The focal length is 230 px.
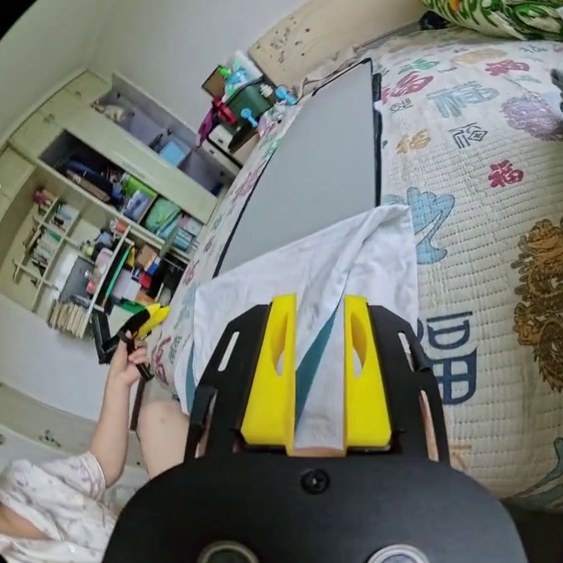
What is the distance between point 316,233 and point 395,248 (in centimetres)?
23.7

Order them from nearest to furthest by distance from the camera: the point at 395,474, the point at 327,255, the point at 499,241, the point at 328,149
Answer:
1. the point at 395,474
2. the point at 499,241
3. the point at 327,255
4. the point at 328,149

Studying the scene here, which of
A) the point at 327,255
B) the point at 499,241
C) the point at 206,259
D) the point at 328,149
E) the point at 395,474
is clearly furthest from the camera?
the point at 206,259

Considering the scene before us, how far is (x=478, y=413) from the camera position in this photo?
0.684 feet

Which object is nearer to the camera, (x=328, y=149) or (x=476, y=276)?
(x=476, y=276)

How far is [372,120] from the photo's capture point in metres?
0.747

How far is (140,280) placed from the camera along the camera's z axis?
4186mm

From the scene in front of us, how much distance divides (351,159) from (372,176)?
169 mm

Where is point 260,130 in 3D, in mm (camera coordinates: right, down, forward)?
(-343, -2059, 2847)

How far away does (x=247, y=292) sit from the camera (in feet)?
2.472

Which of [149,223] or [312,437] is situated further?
[149,223]

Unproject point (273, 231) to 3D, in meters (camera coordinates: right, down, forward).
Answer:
(-0.031, -0.182, 0.835)

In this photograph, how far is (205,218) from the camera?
4731 mm

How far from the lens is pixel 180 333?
3.871ft

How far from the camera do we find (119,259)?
3.891m

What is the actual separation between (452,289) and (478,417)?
21.1 cm

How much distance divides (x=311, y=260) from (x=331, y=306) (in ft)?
0.510

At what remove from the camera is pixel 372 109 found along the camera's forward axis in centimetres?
81.3

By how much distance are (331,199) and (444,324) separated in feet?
1.583

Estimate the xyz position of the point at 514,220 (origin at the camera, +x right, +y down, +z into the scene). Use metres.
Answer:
(0.410, -0.124, 0.274)

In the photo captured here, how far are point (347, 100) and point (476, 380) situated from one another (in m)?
1.478

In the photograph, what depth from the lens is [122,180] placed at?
375.8cm

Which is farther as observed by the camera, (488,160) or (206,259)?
(206,259)
